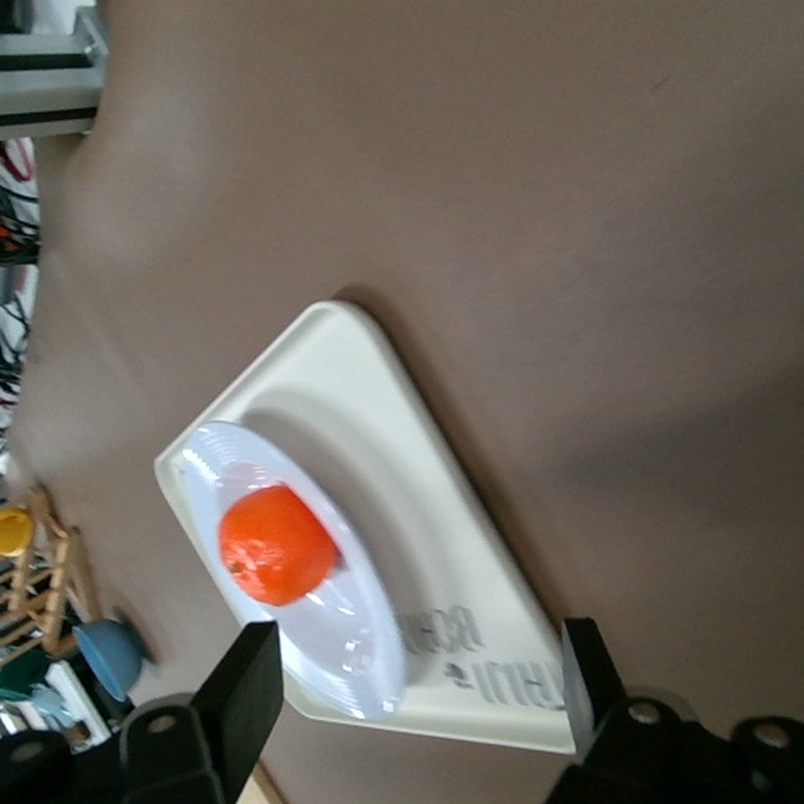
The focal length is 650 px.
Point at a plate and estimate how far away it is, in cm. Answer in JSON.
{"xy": [344, 652], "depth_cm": 49.1}
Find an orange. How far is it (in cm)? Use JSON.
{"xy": [277, 548], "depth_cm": 38.4}
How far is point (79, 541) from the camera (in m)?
0.993
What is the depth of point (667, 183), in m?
0.201
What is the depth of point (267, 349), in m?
0.368
